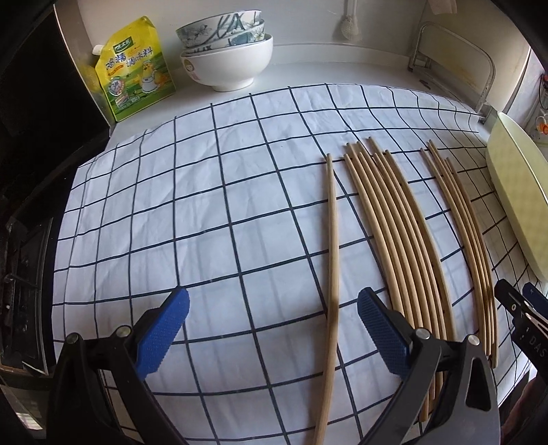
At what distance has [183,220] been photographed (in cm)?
16.1

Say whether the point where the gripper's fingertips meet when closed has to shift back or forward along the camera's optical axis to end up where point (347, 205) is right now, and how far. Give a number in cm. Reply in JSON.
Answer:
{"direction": "forward", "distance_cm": 2.8}

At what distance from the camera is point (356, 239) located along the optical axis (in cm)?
14.5

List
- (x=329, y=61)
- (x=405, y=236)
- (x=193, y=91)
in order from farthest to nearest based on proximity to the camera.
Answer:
(x=329, y=61) → (x=193, y=91) → (x=405, y=236)

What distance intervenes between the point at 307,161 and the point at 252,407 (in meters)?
0.199

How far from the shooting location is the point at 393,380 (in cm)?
9.7

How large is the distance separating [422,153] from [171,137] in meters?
0.289

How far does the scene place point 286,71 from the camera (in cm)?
29.0

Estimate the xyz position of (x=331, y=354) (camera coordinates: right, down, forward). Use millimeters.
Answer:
(36, 77, 109)

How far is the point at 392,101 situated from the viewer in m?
0.212

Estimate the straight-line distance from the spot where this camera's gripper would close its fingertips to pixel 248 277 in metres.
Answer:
0.018

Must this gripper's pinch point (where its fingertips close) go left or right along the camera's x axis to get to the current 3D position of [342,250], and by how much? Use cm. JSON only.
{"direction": "right", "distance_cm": 4.9}

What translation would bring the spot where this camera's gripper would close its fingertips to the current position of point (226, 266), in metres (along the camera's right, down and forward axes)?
(-0.032, -0.009, 0.011)

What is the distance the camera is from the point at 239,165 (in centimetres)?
18.3

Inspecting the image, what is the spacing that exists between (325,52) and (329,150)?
0.306 meters

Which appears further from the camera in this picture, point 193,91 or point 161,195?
point 193,91

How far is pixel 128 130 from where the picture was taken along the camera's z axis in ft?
0.815

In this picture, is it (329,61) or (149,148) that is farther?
(329,61)

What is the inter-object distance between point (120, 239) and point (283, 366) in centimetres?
17.2

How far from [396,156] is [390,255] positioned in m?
0.113

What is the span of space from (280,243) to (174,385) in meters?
0.130

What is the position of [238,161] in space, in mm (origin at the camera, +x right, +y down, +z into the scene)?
(-32, -63, 185)

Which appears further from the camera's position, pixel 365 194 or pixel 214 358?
pixel 365 194

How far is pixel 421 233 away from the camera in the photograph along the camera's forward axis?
0.472ft

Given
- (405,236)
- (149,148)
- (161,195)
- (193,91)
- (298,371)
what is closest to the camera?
(298,371)

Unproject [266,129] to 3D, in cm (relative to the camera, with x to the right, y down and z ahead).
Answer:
(-0.7, -10.4, 20.0)

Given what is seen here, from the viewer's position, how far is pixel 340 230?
149 mm
